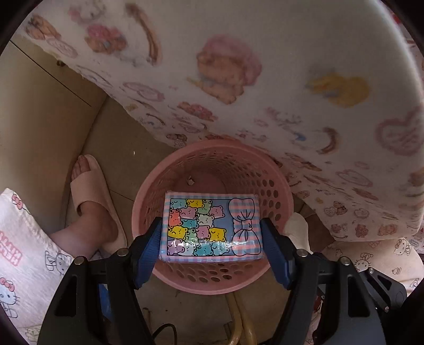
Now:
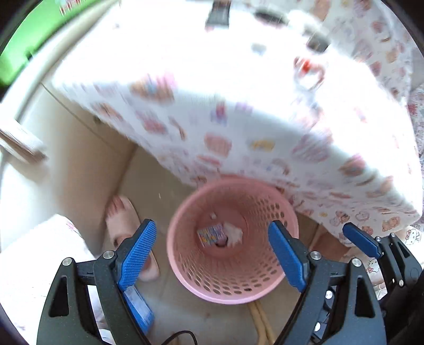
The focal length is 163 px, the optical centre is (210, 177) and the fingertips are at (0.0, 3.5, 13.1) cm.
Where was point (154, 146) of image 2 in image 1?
[114, 83]
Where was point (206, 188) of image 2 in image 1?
[187, 150]
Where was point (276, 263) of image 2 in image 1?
[262, 250]
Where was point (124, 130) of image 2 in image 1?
[70, 59]
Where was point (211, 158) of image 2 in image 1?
[201, 109]
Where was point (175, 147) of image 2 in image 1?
[143, 84]
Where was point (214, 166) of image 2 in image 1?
[201, 122]
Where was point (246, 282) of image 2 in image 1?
[225, 268]
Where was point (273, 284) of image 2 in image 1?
[257, 275]
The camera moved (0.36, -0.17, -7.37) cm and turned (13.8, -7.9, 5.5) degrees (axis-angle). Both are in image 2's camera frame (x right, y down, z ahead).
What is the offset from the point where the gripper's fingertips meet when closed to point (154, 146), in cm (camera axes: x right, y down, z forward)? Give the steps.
Same point in image 1: (114, 83)
Lens distortion: too large to triangulate
Estimated depth: about 20.4 cm
Right of the camera: about -7.5 cm
Down from the camera: about -4.0 cm
From the fingertips = (right, down, depth) - fingertips = (-7.5, -4.0, 20.4) - (0.0, 3.5, 13.1) = (-7.5, -7.5, 7.3) cm
Would closing now pinch that exact spot? no
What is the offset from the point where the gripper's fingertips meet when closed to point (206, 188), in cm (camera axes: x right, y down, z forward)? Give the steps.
Same point in image 1: (187, 150)
Lens distortion: small
Corrected for the turn = (187, 150) rotated by (-13.8, 7.9, -5.5) degrees = (209, 191)
Shift in x = 209 - 206 = 3 px, too small to triangulate
Estimated depth: about 27.8 cm
Right of the camera: about -0.8 cm
Down from the camera: about 2.0 cm
From the fingertips = (right, down, depth) - fingertips = (-0.8, 2.0, 27.8) - (0.0, 3.5, 13.1) = (-0.8, -1.5, 14.7) cm
Would closing now pinch that exact spot? no
